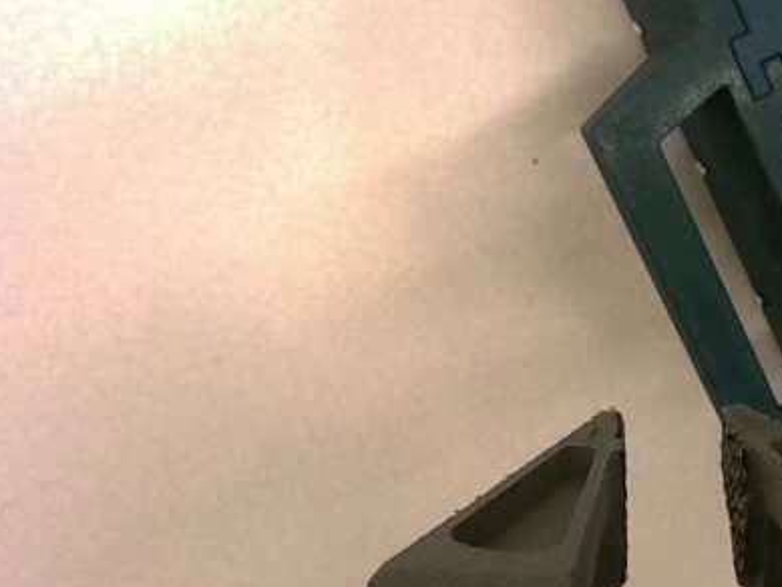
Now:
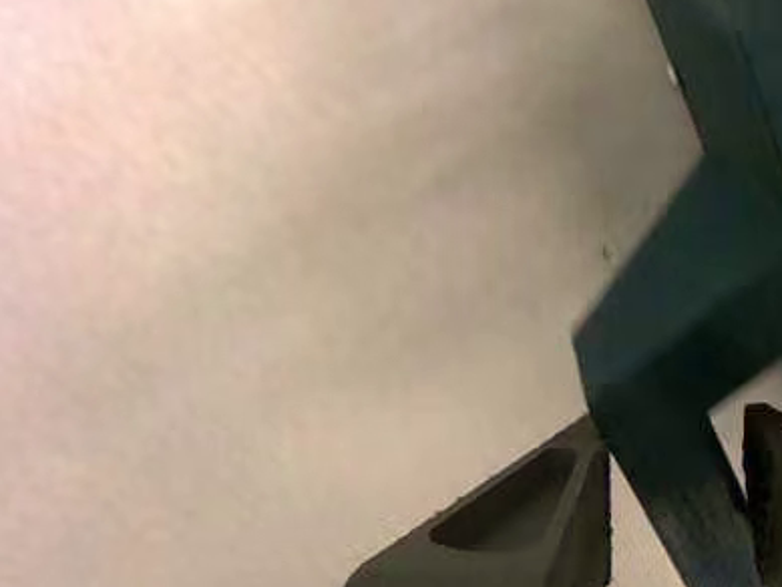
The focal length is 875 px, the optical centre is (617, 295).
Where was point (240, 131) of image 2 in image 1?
[286, 53]
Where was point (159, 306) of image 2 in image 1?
[215, 176]
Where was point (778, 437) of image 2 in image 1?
on the gripper
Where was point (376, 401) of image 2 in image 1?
[359, 266]
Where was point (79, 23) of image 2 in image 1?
out of view
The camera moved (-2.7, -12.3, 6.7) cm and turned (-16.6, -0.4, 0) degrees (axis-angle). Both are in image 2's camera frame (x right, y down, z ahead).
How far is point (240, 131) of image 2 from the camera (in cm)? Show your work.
In image 1: (286, 53)
Lens distortion: small
With the camera's turn undone = (286, 53) rotated by (16.6, 0.4, 0) degrees = (248, -252)
Disparity in y = -252 - 131 = -383 px
Pixels from centre = -252 - 295 = -547 px
Depth = (focal length * move down - pixels from centre * move ahead) / disparity = (875 * (-12.3) - (-547) * 6.7) / (-383) = (-10762.5 - (-3664.9)) / (-383) = -7097.6 / (-383) = 18.5 cm
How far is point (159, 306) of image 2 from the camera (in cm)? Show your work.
In image 1: (215, 176)
Lens distortion: small
With the camera's turn undone = (215, 176) rotated by (16.6, 0.4, 0) degrees = (188, -100)
Disparity in y = -100 - 306 = -406 px
Pixels from centre = -100 - 295 = -395 px
Depth = (focal length * move down - pixels from centre * move ahead) / disparity = (875 * (-12.3) - (-395) * 6.7) / (-406) = (-10762.5 - (-2646.5)) / (-406) = -8116 / (-406) = 20.0 cm
